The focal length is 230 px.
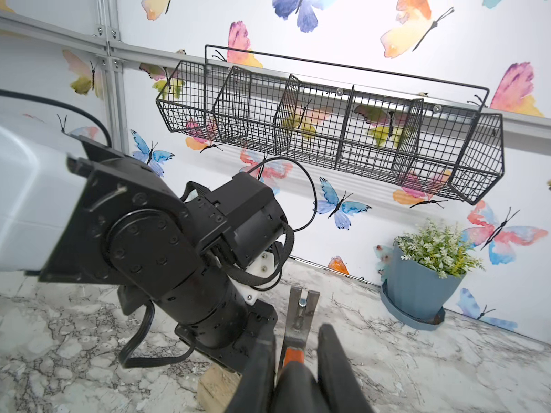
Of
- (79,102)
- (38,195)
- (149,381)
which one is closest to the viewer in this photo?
(38,195)

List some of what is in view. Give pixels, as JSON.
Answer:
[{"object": "nail", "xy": [302, 302]}]

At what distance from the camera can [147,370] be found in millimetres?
330

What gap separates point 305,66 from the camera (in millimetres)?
482

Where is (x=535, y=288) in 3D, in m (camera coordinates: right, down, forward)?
(0.563, 0.165, 0.461)

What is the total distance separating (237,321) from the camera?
22.4 centimetres

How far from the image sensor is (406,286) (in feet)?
1.47

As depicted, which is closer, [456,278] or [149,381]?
[149,381]

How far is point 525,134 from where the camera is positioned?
36.7cm

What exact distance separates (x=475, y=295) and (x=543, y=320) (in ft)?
0.45

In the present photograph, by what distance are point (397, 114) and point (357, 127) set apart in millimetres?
80

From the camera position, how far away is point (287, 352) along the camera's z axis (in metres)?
0.08

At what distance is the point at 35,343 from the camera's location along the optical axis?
0.35 metres

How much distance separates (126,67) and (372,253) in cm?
77.2

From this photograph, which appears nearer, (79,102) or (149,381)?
(149,381)

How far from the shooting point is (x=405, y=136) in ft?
1.50

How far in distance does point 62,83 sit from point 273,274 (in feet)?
2.17

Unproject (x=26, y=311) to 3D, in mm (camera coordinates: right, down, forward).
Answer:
(-382, 151, 385)
